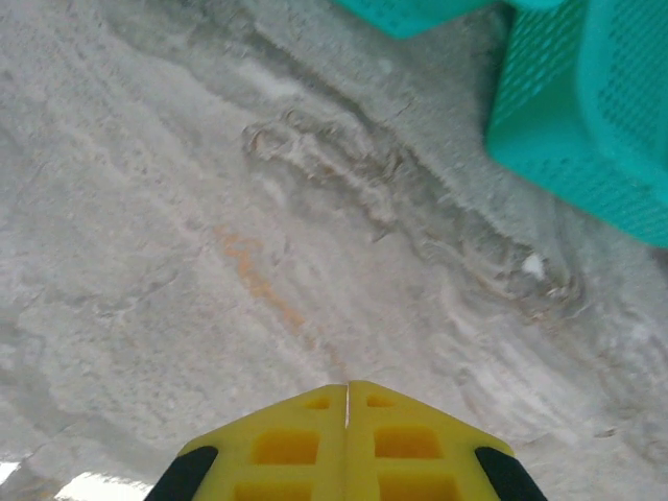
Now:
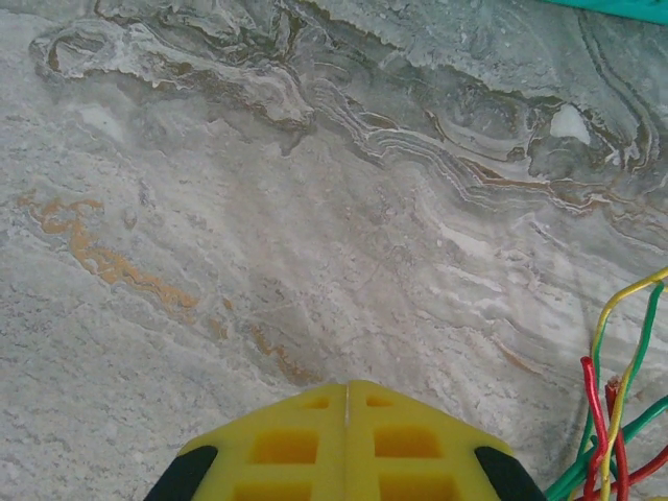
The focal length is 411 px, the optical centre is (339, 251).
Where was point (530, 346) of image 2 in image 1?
[481, 397]
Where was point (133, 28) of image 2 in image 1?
[305, 136]
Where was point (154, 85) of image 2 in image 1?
[309, 176]
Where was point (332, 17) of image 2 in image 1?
[419, 162]
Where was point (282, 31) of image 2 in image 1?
[390, 162]
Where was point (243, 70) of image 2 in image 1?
[362, 181]
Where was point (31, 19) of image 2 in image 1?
[248, 113]
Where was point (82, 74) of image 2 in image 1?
[269, 158]
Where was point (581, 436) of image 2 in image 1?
hidden
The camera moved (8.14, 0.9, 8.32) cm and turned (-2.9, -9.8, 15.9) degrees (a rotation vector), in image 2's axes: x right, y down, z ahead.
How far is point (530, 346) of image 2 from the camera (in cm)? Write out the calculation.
In image 1: (481, 397)
Lens distortion: small
With the camera's turn undone = (481, 397) rotated by (2.9, 9.8, -15.9) degrees = (597, 328)
Parallax in x = 597 − 530 = 67 px
Pixels from centre = 597 − 339 = 258 px
Depth = (focal length × move right − pixels from centre × move ahead) ÷ parallax = (411 × 8.14 − 258 × 8.32) ÷ 67 = (3345.54 − 2146.56) ÷ 67 = 1198.98 ÷ 67 = 17.9 cm
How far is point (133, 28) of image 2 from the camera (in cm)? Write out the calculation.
In image 1: (305, 136)
Lens distortion: small
With the camera's turn undone = (305, 136) rotated by (2.9, 9.8, -15.9) degrees = (341, 118)
Parallax in x = 341 − 133 = 208 px
Pixels from centre = 341 − 339 = 2 px
Depth = (focal length × move right − pixels from centre × move ahead) ÷ parallax = (411 × 8.14 − 2 × 8.32) ÷ 208 = (3345.54 − 16.64) ÷ 208 = 3328.9 ÷ 208 = 16.0 cm
